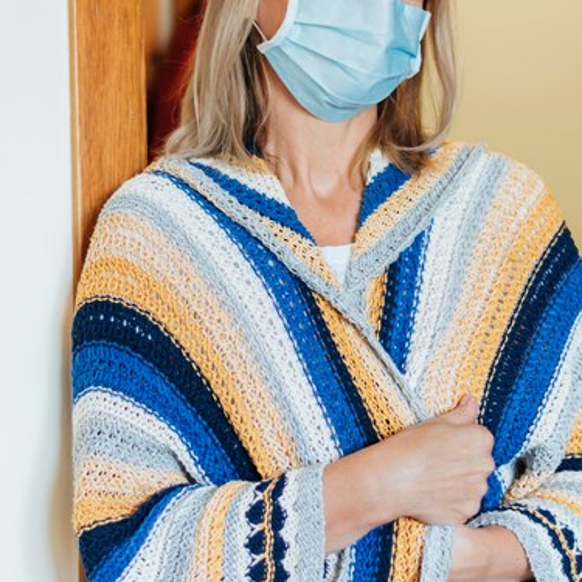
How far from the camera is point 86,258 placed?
1.17 m

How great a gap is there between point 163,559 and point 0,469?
0.21 metres

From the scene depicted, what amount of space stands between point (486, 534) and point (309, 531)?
192 mm

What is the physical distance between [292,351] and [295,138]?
28cm

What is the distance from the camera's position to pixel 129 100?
122 cm

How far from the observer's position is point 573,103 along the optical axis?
2.38 m

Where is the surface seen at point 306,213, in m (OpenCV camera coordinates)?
(0.02, -0.08, 1.25)

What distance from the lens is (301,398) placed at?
110 centimetres

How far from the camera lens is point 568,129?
238cm

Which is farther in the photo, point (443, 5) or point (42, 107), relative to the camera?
point (443, 5)

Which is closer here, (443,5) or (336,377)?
(336,377)

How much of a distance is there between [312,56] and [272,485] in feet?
1.50

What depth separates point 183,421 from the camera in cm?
109

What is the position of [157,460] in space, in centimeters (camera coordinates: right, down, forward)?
(-12, 15, 108)

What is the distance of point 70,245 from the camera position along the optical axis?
1.17 m

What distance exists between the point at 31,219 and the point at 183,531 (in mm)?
339

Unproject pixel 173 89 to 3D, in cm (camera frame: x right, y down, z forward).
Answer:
(-20, -35, 207)

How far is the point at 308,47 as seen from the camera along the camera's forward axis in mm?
1226

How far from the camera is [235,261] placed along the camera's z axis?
3.76ft
